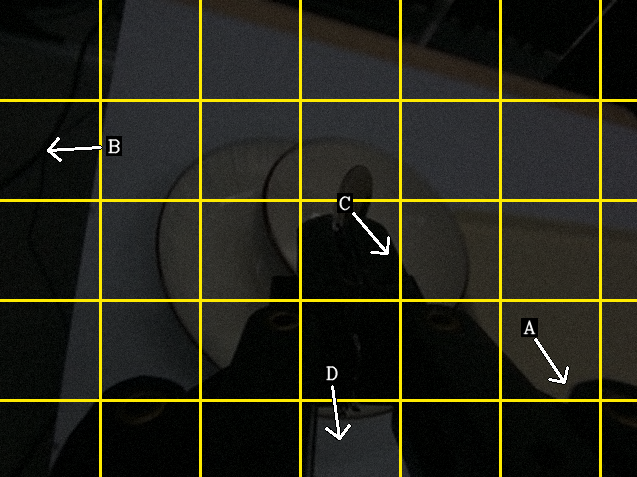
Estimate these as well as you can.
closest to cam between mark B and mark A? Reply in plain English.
Checking mark B against mark A, the one with less depth is mark A.
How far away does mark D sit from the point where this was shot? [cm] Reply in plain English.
Seen from the camera, mark D lies at a depth of 21.9 centimeters.
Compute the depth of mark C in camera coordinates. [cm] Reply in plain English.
The depth at mark C is 9.7 centimeters.
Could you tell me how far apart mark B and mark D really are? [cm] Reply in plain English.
Measured point to point, mark B and mark D are 108.0 centimeters apart.
